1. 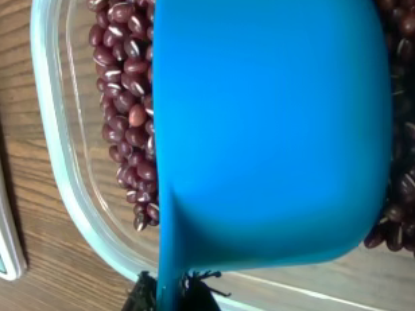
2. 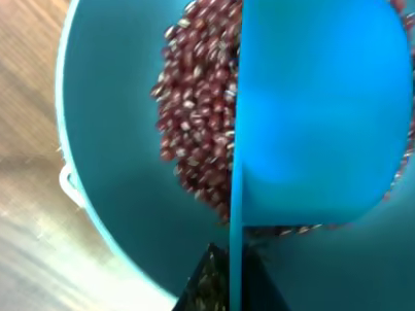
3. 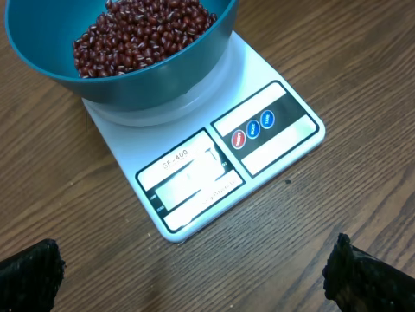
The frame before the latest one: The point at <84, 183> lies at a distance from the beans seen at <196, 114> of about 6 cm.
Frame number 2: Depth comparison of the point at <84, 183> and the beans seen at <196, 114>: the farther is the beans seen at <196, 114>.
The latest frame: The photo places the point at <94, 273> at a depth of 22 cm.
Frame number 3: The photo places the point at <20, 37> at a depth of 19 cm.
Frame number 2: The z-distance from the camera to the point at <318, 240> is 16 cm.
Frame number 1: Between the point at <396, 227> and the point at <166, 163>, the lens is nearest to the point at <166, 163>.
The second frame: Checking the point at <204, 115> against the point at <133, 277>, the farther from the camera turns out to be the point at <133, 277>.
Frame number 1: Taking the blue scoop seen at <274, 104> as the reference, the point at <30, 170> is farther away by 20 cm.
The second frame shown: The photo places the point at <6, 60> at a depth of 24 cm.
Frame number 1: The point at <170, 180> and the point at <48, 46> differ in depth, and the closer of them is the point at <170, 180>.
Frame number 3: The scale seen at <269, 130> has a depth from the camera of 22 cm.
